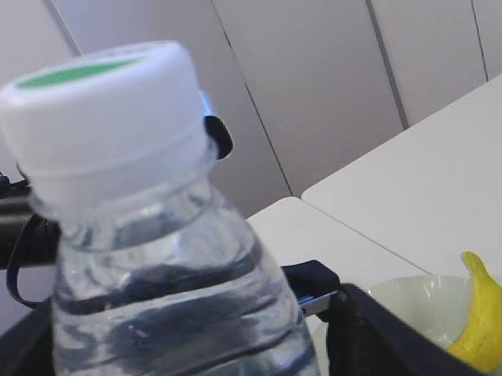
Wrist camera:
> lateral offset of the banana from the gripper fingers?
Right by 10.0 in
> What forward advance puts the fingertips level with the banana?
8.7 in
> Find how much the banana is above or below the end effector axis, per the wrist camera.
Down by 8.6 in
